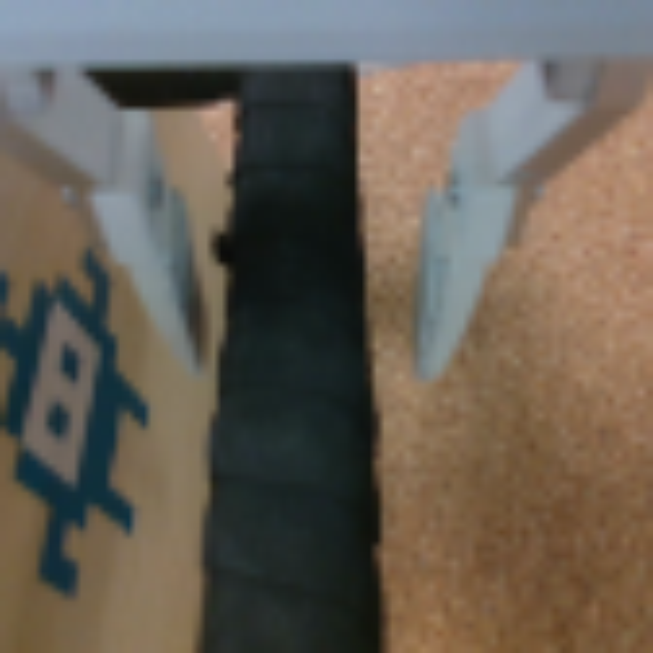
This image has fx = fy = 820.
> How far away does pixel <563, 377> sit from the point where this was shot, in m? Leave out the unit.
0.300
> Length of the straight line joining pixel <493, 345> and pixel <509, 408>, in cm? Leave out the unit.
2.6
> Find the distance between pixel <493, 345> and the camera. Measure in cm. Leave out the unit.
31.2
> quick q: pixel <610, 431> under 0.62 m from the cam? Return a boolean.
True
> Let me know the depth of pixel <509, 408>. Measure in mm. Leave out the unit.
298
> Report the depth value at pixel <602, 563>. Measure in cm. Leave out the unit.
26.5
